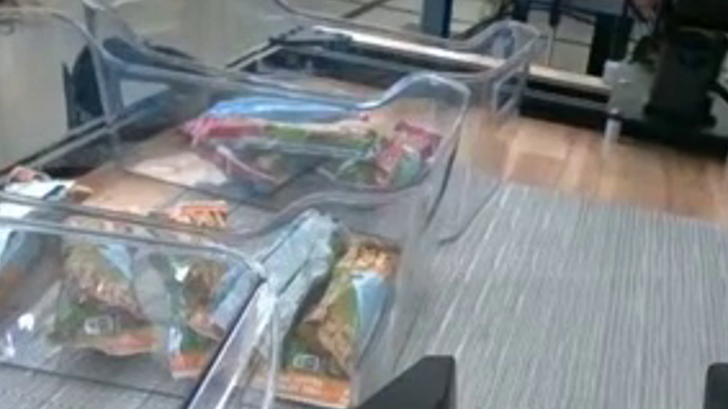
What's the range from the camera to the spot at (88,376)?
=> The depth is 36.3 centimeters.
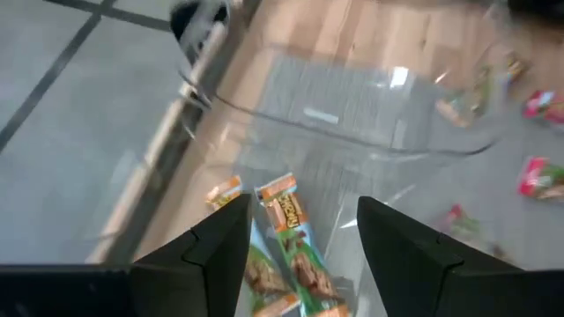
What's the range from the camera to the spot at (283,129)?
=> The depth is 32.6 centimeters.
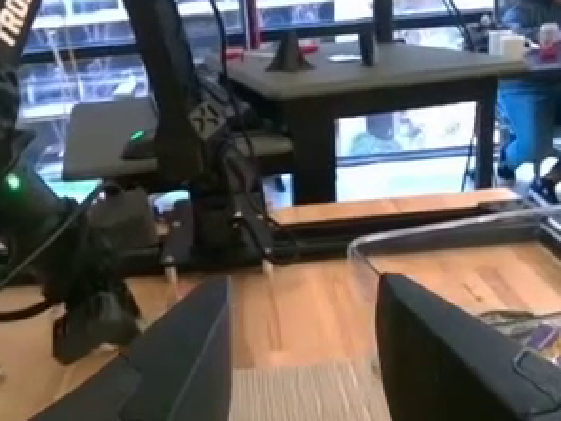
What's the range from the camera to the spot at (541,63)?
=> The depth is 236.7 centimeters.
